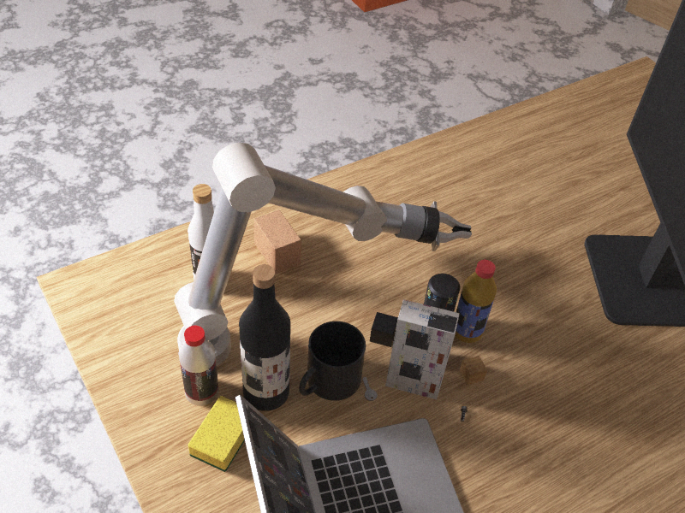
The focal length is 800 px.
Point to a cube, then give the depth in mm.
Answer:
[473, 370], 1336 mm

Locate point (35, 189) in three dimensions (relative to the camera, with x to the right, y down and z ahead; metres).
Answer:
(-1.042, -0.228, 2.724)

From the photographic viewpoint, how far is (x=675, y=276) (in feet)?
5.03

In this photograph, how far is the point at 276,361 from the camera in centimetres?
120.1

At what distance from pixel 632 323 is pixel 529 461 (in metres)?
0.36

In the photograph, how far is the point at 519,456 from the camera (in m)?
1.27

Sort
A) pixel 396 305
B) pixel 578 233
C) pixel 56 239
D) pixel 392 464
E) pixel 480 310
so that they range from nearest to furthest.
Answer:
pixel 392 464 < pixel 480 310 < pixel 396 305 < pixel 578 233 < pixel 56 239

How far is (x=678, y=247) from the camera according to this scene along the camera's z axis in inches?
53.63

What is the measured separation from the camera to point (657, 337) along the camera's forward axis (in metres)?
1.45

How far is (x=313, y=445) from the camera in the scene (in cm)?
124.8

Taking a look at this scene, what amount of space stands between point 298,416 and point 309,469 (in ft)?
0.33

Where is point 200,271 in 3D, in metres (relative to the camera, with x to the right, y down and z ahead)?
(-0.215, 0.023, 1.215)

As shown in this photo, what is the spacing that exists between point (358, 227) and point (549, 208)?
0.49 meters

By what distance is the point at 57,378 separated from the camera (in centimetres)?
223.8

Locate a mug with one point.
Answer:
[337,352]

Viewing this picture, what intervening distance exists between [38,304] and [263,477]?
1600 millimetres

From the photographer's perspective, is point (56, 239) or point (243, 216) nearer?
point (243, 216)

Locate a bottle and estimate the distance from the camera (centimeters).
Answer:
(265, 344), 116.1 centimeters

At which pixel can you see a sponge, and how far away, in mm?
[218, 435], 1225 mm

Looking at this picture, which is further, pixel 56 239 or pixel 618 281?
pixel 56 239

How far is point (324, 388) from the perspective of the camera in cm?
129.7
